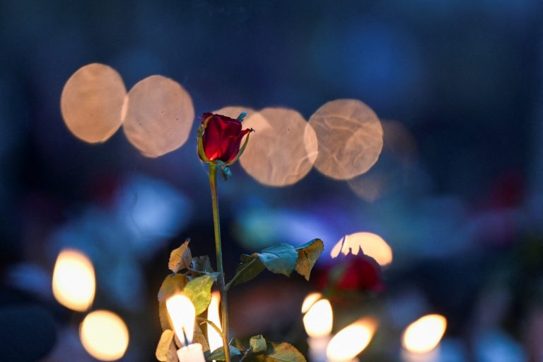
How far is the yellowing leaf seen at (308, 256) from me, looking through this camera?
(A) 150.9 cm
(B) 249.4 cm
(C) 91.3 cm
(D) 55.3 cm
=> D
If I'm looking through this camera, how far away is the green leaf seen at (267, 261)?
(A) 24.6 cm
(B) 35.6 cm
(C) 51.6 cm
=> C
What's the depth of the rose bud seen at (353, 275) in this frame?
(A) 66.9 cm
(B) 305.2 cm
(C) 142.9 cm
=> A
